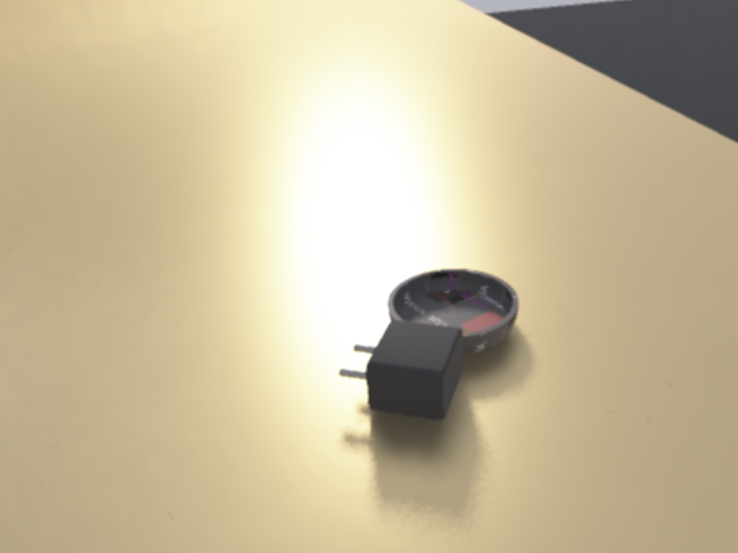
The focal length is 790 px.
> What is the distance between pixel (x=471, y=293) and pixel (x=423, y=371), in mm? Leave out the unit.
102
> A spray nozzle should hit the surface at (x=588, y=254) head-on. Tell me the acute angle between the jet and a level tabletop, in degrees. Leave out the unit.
90
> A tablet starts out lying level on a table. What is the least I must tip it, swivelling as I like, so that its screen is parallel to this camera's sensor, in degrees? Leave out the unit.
61
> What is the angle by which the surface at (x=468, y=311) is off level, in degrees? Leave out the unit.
0
